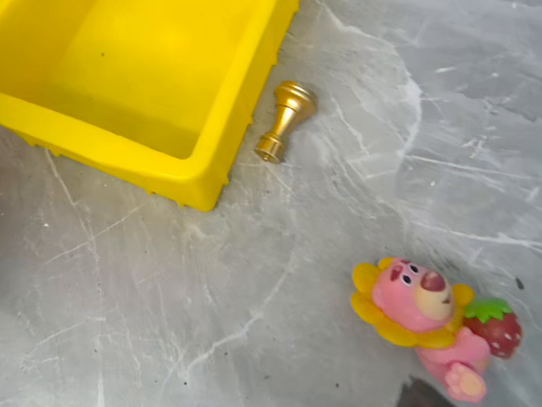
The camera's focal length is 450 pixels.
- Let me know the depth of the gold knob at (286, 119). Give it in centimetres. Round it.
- That's 28 centimetres.
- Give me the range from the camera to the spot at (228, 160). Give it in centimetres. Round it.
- 27 centimetres or so.
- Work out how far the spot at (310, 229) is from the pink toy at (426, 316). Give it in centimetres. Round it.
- Looks like 8 centimetres.
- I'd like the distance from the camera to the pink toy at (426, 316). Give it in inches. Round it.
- About 9 inches from the camera.
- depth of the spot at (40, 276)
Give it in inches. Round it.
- Close to 11 inches.
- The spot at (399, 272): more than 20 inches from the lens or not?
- no
